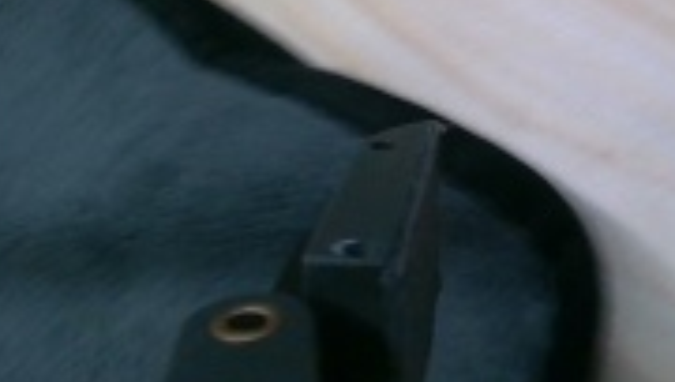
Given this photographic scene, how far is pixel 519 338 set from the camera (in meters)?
0.142

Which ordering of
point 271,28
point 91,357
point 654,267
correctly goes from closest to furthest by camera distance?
point 654,267 < point 91,357 < point 271,28

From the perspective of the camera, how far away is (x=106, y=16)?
21.0 centimetres

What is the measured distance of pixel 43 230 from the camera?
0.182 m

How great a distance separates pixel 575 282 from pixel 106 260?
9.3 centimetres

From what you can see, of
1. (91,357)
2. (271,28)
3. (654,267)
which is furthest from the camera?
(271,28)

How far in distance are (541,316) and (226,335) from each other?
8.5cm

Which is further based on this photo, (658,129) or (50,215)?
(50,215)

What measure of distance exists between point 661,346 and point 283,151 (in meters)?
0.083

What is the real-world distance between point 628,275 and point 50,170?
0.408 ft

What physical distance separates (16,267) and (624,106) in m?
0.128

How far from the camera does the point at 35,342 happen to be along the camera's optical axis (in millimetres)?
174

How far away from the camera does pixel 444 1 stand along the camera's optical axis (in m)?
0.186

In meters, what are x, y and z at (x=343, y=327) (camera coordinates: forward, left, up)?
(0.074, -0.001, -0.012)

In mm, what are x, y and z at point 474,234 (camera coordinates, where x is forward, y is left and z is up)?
(153, -26, -8)

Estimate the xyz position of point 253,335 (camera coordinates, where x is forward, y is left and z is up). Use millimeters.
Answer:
(70, 6, -12)

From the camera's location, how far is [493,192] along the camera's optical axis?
156 mm

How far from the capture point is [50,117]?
19.9 centimetres

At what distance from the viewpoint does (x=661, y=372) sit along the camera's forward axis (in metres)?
0.133

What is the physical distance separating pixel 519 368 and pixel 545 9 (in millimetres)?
81

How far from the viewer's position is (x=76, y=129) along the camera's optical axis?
0.195 metres

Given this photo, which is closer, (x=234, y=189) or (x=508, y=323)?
(x=508, y=323)

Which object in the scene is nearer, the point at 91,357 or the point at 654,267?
the point at 654,267
